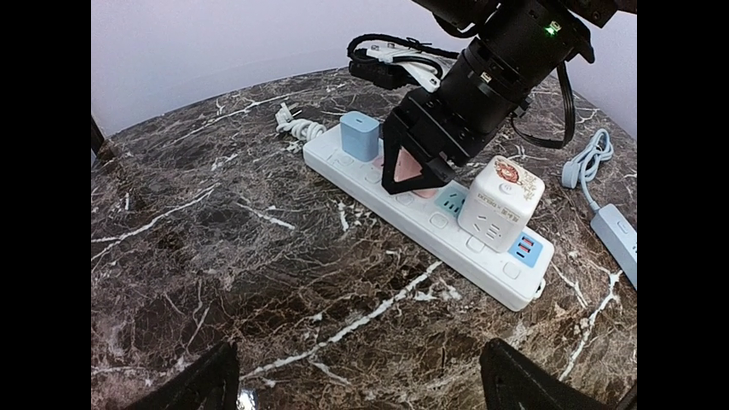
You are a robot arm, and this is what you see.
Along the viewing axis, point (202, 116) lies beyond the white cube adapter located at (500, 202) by 0.257 metres.
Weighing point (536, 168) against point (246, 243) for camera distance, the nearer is point (246, 243).
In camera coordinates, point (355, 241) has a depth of 0.294 metres.
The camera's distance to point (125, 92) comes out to 0.447 metres.
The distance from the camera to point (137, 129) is 0.465 metres.
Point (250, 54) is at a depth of 0.515 metres.
